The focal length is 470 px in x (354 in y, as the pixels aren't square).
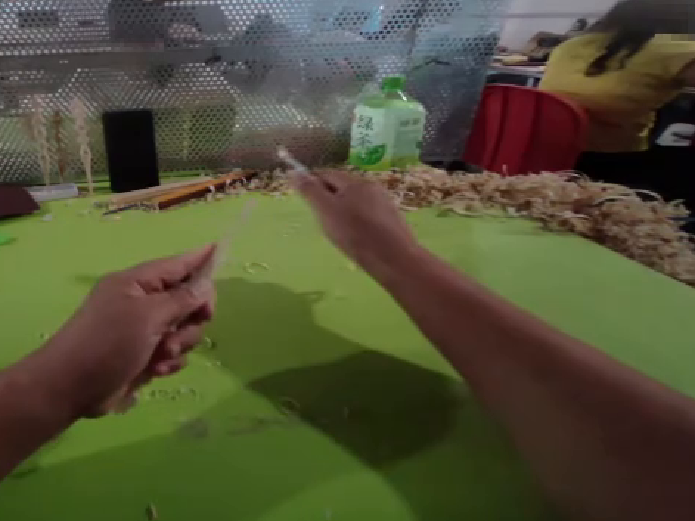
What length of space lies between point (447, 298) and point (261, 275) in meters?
0.201

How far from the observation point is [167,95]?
4.390 ft

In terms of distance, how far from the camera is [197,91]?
4.493 ft

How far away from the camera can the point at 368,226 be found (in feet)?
1.371

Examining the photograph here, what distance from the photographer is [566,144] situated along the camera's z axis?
1722 mm

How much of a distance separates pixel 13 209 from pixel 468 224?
24.11 inches

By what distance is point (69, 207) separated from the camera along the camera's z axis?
0.601 m

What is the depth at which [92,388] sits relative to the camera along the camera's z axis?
24.7 centimetres

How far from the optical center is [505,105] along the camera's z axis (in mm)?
1798

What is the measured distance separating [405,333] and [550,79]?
5.611 ft

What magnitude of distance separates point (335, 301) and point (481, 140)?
1.733 m

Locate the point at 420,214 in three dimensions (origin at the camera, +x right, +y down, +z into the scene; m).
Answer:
(0.093, -0.085, 0.726)

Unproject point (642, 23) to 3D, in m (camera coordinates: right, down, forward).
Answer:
(0.823, -0.920, 1.625)

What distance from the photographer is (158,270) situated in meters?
0.296

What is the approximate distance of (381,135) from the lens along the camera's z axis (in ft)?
2.496

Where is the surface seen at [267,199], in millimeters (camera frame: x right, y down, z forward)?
(-107, -113, 707)
